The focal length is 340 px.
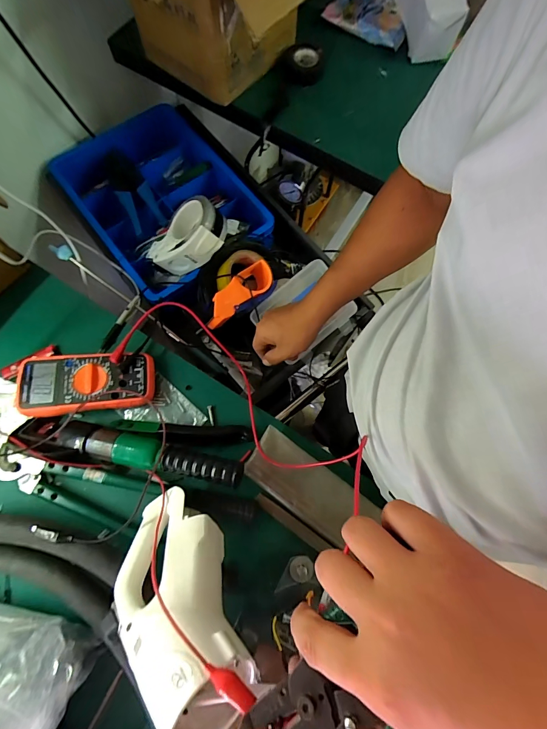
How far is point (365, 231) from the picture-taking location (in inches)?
15.38

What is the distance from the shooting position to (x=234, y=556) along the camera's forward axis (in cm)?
42.3

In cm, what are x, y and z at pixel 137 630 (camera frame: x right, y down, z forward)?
(-11.9, 23.4, 29.7)

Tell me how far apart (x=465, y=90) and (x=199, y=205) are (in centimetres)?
46.2

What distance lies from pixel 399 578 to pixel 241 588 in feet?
1.03

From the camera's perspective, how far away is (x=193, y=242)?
0.58m

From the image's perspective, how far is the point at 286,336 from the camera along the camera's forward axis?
45.2 cm

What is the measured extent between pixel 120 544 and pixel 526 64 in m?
0.55

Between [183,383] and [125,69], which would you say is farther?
[125,69]

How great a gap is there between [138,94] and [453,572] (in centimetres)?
98.0

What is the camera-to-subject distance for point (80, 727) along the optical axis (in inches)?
15.54

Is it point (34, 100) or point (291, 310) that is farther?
point (34, 100)

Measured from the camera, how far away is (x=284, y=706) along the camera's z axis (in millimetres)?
203

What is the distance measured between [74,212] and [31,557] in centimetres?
66.0

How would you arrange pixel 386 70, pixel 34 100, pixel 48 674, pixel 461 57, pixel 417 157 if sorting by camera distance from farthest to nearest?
pixel 386 70 → pixel 34 100 → pixel 48 674 → pixel 417 157 → pixel 461 57

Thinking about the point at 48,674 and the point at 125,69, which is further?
the point at 125,69

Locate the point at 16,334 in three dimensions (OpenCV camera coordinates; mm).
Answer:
(-390, -45, 512)

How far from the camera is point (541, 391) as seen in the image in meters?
0.20

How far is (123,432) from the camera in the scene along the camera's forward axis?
0.45m

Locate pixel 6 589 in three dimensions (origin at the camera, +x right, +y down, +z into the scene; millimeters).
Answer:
(-336, 283, 426)

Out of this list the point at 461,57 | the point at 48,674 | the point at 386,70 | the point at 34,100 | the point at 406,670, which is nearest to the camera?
the point at 406,670

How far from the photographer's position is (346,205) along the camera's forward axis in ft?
4.94

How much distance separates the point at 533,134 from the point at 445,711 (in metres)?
0.27
